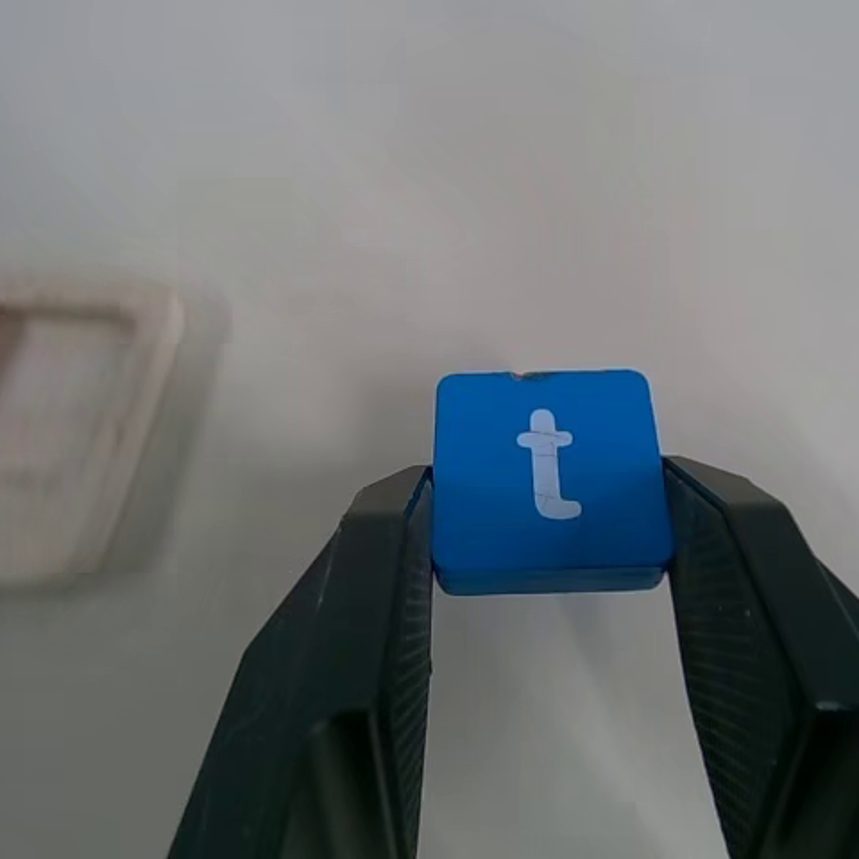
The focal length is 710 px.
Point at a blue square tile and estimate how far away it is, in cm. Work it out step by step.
Position in the image: (550, 501)
Opposite edges: (436, 483), (663, 479)
Size in pixels = √((663 − 436)² + (483 − 479)²) = 227 px
Actual size ≈ 3.1 cm
Depth = focal length × actual size ÷ size in pixels = 710 × 3.1 ÷ 227 = 9.7 cm
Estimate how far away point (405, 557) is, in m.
0.072
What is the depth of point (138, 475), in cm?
12.6
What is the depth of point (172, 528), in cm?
12.2
